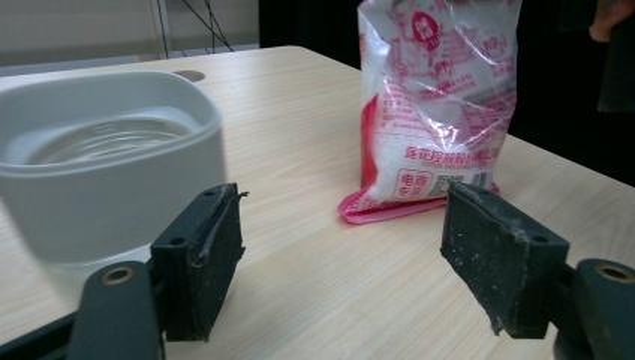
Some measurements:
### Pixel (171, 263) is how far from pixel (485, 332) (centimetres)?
A string stretched from pixel (485, 332) to pixel (171, 263) would measure 18 cm.

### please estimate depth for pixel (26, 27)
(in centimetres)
The depth of pixel (26, 27) is 117 cm.

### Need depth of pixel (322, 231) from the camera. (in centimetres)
The distance from the camera to pixel (322, 231) is 23 cm.

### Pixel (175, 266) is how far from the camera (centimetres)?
Along the camera's viewing axis, pixel (175, 266) is 7 cm out.

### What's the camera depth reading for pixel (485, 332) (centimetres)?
The distance between the lens and pixel (485, 332) is 17 cm.

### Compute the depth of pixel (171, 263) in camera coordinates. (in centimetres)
Pixel (171, 263) sits 7 cm from the camera.

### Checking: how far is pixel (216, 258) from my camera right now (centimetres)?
The z-distance from the camera to pixel (216, 258) is 8 cm.

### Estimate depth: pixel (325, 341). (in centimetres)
The distance from the camera to pixel (325, 341) comes out to 16 cm.

